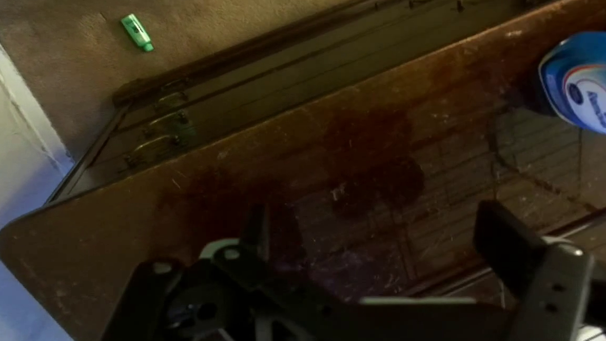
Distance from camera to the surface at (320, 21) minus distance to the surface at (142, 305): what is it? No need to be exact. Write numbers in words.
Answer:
nine hundred twenty-five millimetres
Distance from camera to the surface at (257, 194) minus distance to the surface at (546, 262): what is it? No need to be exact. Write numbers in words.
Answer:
three hundred thirty-one millimetres
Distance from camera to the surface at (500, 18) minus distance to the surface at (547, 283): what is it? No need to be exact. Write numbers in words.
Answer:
three hundred sixty-seven millimetres
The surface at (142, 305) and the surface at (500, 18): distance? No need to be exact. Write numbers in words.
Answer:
five hundred six millimetres
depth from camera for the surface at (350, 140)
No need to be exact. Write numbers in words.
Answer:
four hundred forty millimetres
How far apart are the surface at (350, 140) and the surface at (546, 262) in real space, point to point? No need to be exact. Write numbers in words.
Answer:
three hundred thirty-seven millimetres
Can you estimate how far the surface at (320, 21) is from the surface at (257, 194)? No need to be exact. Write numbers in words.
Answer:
seven hundred twenty-two millimetres
